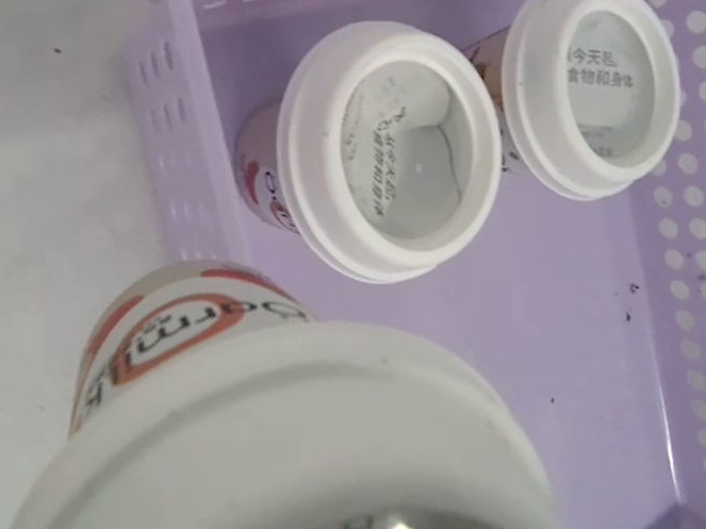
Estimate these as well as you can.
Not the length, the width: how wide is the yogurt cup near (367, 162)? Tell me briefly.
6.9 centimeters or so.

Depth check: which is nearer the camera, the lilac basket or the yogurt cup near (367, 162)? Tell me briefly.
The yogurt cup, by the look of it.

